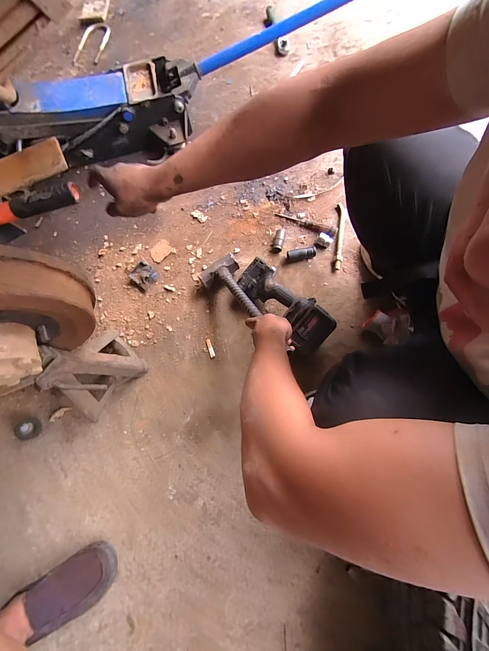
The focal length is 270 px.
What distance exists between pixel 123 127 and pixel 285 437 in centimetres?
99.7

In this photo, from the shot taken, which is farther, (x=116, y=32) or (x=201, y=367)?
(x=116, y=32)

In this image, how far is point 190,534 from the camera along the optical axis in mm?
603

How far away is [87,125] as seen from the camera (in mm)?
805

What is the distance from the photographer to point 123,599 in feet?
1.88

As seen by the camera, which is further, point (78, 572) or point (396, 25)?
point (396, 25)

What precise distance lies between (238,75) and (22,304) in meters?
1.09

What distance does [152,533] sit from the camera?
1.985ft

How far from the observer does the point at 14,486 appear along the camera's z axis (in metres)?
0.65

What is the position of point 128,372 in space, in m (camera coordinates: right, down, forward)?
(-0.285, 0.115, 0.660)

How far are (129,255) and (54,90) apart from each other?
50.4 centimetres

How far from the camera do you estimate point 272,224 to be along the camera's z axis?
31.80 inches

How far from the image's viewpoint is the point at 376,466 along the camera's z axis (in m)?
0.18

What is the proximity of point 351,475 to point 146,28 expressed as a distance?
1.59 metres

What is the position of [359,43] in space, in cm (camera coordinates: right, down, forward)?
(40.4, -99.7, 94.8)

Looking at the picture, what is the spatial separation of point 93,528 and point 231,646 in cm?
37.4

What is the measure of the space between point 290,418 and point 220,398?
1.496ft

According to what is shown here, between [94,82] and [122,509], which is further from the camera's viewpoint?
[94,82]

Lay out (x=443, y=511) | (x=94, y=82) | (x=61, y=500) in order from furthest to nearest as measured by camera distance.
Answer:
(x=94, y=82), (x=61, y=500), (x=443, y=511)

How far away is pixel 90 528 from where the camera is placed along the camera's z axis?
0.61 metres

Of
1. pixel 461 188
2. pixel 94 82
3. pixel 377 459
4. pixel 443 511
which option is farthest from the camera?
pixel 94 82

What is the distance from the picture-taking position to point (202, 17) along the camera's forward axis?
3.437ft

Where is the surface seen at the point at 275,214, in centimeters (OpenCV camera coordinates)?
(9.4, -33.7, 81.3)
